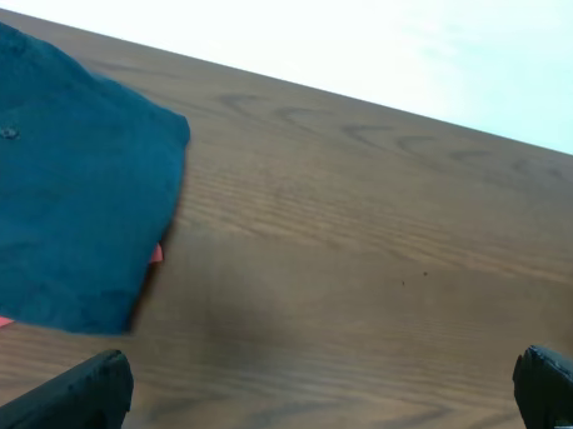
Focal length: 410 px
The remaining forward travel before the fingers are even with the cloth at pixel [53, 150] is 0.284 meters.
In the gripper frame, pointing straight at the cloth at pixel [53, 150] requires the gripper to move down.
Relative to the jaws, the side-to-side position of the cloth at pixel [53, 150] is 0.244 meters to the left.
